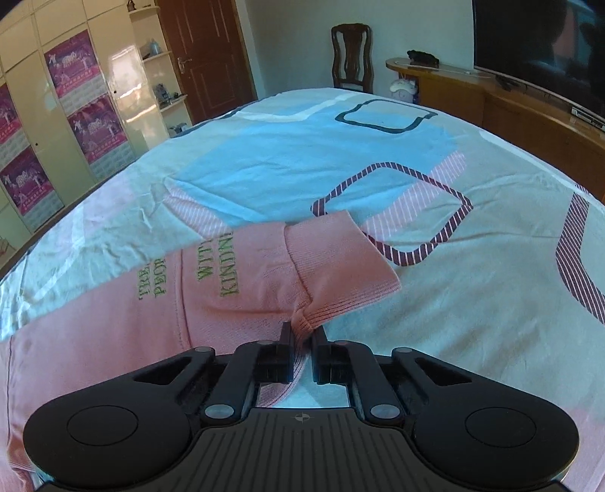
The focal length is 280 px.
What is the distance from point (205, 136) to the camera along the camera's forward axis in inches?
16.22

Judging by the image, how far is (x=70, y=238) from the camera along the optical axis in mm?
315

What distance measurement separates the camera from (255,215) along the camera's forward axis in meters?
0.25

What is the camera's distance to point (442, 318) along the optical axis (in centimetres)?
15.6

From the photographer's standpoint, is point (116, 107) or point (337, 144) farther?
point (116, 107)

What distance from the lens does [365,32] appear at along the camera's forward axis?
148.2cm

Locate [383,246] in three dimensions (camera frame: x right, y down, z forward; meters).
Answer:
(0.058, -0.011, 0.199)

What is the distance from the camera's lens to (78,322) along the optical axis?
20.2 cm

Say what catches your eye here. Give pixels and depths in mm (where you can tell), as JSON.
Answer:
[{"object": "long wooden cabinet", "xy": [528, 117]}, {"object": "sheet", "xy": [472, 303], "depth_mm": 155}, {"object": "dark wooden chair", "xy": [352, 56], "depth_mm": 1709}, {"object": "large dark television screen", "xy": [540, 48]}]

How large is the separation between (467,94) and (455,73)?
225 mm

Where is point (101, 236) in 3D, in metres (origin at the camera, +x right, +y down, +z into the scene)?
(-0.254, -0.032, 0.292)

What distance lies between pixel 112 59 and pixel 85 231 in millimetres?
2189

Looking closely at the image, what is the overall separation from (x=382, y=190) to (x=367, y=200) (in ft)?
0.06

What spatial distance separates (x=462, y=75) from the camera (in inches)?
40.96

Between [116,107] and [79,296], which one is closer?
[79,296]

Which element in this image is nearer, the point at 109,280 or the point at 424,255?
the point at 424,255

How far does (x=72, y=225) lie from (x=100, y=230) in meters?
0.11

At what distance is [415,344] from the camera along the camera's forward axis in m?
0.15
